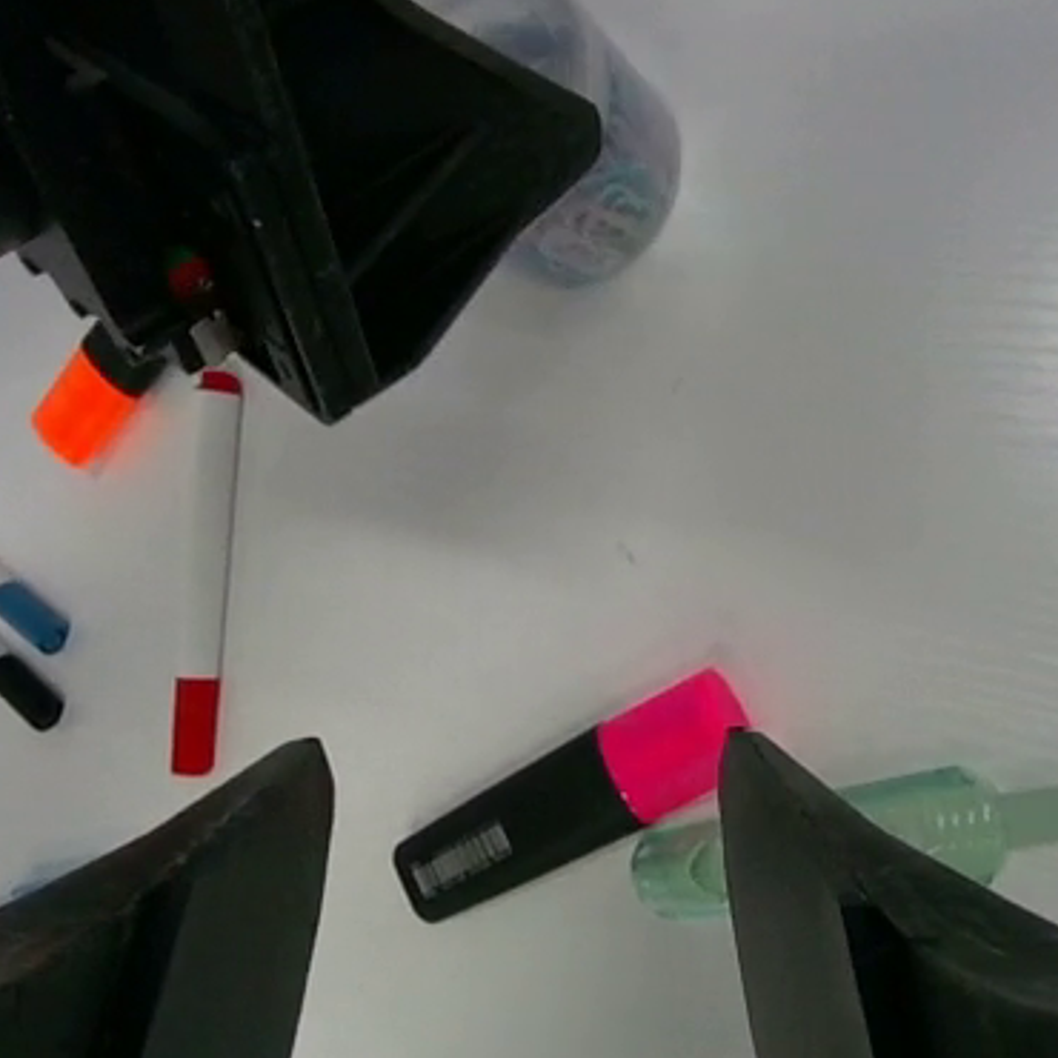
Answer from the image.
Prompt: What gripper opening do I need for the red cap seen at (661, 747)?
Response: 0.033 meters

